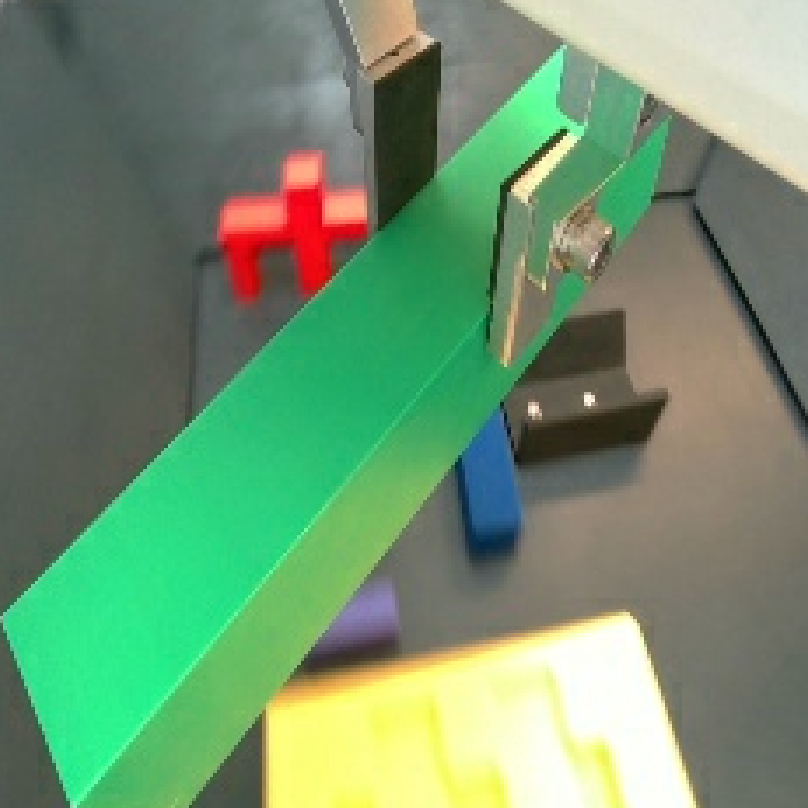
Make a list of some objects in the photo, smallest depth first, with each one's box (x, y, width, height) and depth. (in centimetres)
1. purple cylinder: [308, 581, 91, 80]; 36.9 cm
2. blue block: [455, 409, 66, 147]; 41.3 cm
3. black metal bracket: [504, 311, 164, 151]; 48.6 cm
4. red plastic block: [217, 150, 150, 151]; 49.1 cm

